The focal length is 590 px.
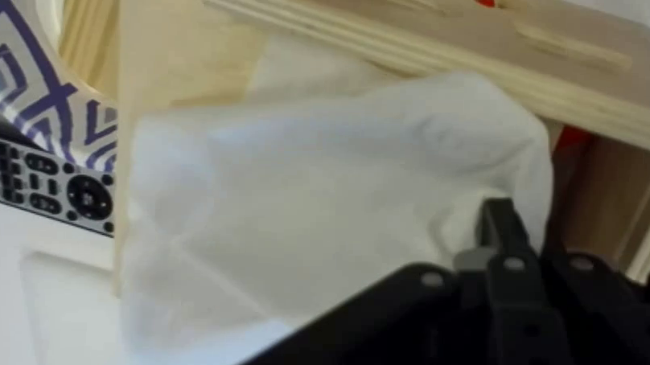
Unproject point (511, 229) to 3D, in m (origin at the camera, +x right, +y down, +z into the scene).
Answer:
(0.046, 0.012, 0.141)

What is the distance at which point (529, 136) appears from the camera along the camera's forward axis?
0.500 ft

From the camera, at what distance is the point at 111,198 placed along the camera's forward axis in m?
0.366

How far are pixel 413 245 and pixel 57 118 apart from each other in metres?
0.256

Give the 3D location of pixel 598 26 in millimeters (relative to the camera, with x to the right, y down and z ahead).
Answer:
(109, -62, 223)

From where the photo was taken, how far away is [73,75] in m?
0.353

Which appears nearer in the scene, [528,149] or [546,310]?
[546,310]

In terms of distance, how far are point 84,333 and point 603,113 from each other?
413mm

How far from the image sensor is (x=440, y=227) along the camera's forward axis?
0.161m

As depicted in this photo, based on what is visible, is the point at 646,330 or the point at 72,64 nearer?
the point at 646,330

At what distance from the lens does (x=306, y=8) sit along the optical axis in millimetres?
166

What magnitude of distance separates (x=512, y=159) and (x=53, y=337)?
1.377 ft

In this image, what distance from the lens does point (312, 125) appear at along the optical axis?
0.168 m

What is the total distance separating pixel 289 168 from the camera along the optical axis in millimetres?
171

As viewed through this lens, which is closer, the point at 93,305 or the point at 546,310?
the point at 546,310

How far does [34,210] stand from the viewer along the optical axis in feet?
1.283

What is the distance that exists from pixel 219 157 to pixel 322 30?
4.7 cm
